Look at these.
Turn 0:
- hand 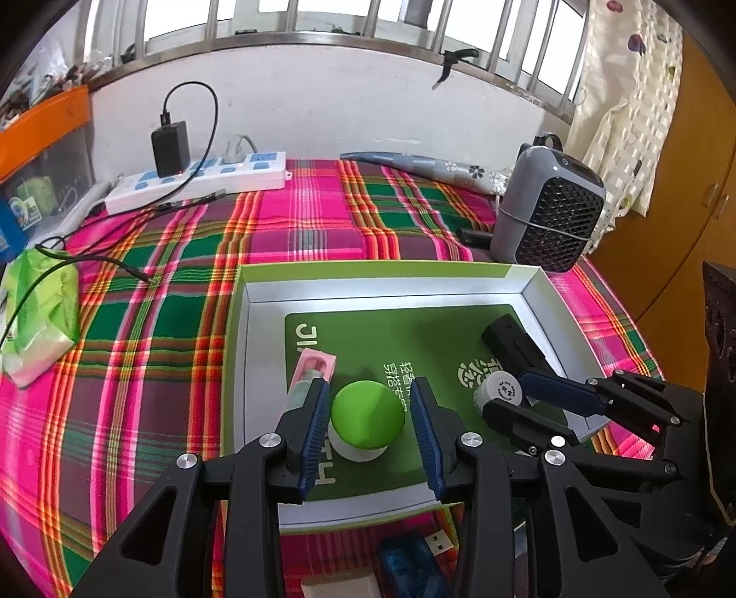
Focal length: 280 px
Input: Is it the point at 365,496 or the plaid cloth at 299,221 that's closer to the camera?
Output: The point at 365,496
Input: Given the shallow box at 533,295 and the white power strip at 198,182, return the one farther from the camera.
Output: The white power strip
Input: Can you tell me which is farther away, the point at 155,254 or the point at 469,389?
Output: The point at 155,254
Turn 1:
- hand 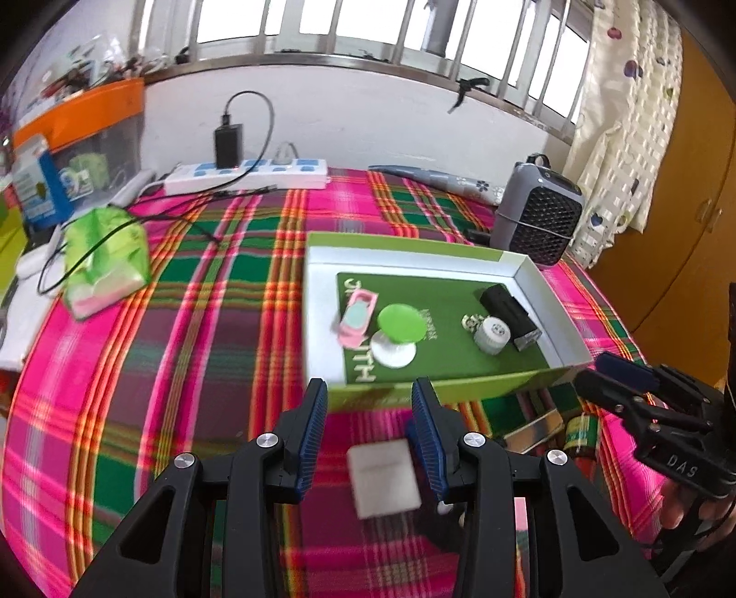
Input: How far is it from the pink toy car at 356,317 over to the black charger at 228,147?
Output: Approx. 33.0 centimeters
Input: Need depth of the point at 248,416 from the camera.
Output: Approx. 15.4 centimeters
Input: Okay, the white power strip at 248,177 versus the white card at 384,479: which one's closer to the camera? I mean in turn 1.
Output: The white card
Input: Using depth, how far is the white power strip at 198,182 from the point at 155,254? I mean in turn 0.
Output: Approx. 11.2 centimeters
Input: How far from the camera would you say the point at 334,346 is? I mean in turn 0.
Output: Approx. 17.4 centimeters
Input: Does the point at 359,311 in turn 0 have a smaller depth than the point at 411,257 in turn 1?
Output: Yes
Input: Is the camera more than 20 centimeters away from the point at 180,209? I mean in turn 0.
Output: Yes
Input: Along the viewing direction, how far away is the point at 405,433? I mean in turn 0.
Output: Approx. 14.5 centimeters
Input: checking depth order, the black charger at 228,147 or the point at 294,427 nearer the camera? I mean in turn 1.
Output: The point at 294,427
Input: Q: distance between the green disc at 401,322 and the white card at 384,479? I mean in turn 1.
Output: Approx. 9.9 centimeters
